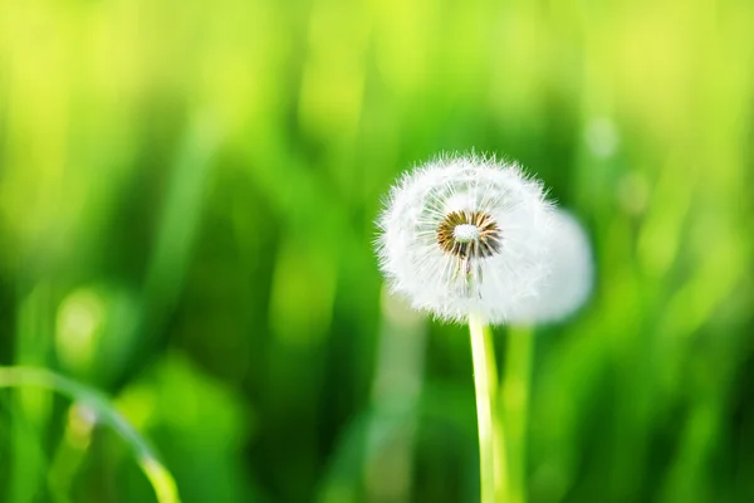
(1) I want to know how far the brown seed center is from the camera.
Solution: Depth: 33 cm.
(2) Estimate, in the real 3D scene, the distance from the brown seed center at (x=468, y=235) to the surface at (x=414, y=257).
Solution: I'd say 2 cm.
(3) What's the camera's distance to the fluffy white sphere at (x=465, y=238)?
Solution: Approximately 33 cm.
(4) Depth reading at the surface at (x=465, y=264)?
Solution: The surface at (x=465, y=264) sits about 33 cm away.
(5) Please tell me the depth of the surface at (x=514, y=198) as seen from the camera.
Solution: Roughly 35 cm from the viewpoint.
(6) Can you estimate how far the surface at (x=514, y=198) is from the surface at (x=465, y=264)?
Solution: It's about 3 cm.
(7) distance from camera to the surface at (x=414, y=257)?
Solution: Its depth is about 34 cm.
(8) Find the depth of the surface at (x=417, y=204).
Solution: It's 35 cm away.
